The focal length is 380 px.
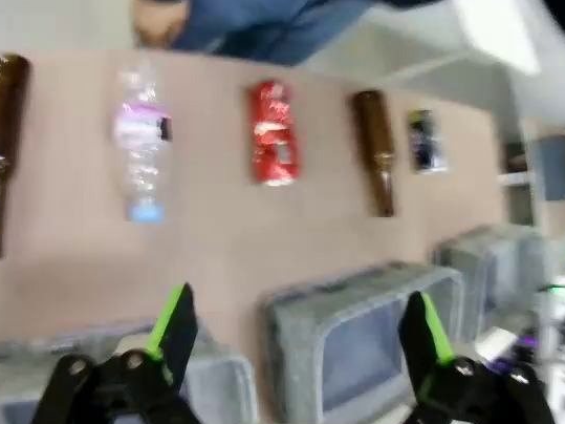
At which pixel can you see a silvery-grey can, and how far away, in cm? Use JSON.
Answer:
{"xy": [422, 140], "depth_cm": 62.8}

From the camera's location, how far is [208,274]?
43.0 cm

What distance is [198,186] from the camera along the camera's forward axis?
0.43m

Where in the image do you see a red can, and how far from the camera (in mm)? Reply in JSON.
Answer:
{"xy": [274, 147], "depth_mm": 442}

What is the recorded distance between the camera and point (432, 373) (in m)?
0.10

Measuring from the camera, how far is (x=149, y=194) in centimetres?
36.6

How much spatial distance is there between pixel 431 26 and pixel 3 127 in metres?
2.67

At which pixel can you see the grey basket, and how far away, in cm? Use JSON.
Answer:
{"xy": [489, 257], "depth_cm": 57.1}

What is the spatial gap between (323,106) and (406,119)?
194 mm

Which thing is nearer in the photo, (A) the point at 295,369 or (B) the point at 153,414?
(B) the point at 153,414

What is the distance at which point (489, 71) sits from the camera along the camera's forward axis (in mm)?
2712

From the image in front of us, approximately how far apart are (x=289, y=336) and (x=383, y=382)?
0.852 ft

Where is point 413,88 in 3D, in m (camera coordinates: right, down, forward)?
(0.771, -0.718, 2.063)

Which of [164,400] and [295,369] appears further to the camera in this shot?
[295,369]

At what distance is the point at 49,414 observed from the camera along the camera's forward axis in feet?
0.23

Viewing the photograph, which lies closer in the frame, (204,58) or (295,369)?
(295,369)

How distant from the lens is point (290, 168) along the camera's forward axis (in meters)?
0.45

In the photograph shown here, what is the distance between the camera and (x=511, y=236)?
0.64 m

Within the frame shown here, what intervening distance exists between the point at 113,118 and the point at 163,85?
73 mm

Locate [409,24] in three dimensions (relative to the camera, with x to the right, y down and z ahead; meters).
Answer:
(0.820, -1.194, 2.146)
